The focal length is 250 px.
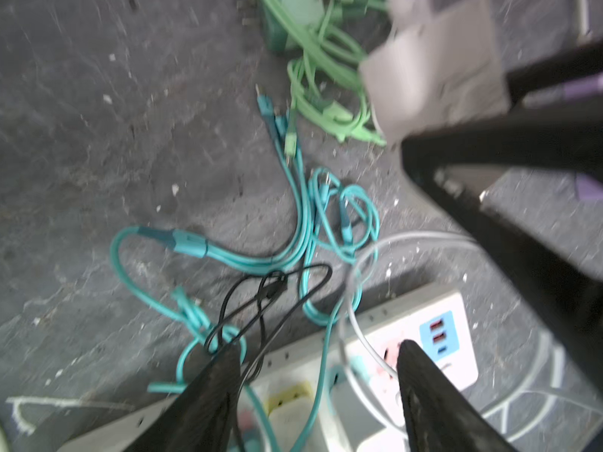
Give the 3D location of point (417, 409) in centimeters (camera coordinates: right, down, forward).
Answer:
(3.7, 5.5, 8.1)

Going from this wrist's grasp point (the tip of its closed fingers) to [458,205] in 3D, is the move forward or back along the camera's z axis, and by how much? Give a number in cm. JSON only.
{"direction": "back", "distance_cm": 2.1}

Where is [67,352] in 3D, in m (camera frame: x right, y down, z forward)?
(-0.151, 0.076, 0.180)

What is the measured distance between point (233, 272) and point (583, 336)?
185 millimetres

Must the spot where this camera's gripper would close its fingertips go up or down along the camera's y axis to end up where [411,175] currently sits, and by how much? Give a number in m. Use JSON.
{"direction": "up", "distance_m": 0.064}

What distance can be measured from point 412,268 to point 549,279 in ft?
0.58

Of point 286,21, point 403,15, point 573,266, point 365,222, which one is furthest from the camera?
point 365,222

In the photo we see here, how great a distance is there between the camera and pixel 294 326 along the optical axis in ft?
0.69

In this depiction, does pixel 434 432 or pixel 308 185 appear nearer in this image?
pixel 434 432

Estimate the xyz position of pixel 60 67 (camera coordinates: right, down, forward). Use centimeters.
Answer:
(-15.6, -9.6, 17.2)

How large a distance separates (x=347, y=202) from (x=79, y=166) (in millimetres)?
190

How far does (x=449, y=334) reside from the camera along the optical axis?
0.20 meters

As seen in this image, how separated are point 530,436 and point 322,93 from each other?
39.6 cm

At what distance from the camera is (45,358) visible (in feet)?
0.58

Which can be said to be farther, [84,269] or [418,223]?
[418,223]

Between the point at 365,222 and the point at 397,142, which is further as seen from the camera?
the point at 365,222

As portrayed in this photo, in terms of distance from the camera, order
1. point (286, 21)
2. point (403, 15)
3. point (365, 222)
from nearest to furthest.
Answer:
point (403, 15)
point (286, 21)
point (365, 222)

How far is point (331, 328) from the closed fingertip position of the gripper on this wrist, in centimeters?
11.2

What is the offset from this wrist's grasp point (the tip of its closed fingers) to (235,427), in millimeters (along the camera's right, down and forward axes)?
(-46, 69, 69)

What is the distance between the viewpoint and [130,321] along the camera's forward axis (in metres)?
0.19

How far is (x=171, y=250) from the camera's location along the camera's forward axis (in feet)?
0.62

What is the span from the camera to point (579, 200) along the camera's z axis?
0.27 metres

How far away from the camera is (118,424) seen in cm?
18.0

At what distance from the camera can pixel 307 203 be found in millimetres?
189

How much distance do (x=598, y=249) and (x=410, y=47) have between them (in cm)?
39.2

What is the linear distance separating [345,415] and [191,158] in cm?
19.2

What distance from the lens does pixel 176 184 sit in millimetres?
188
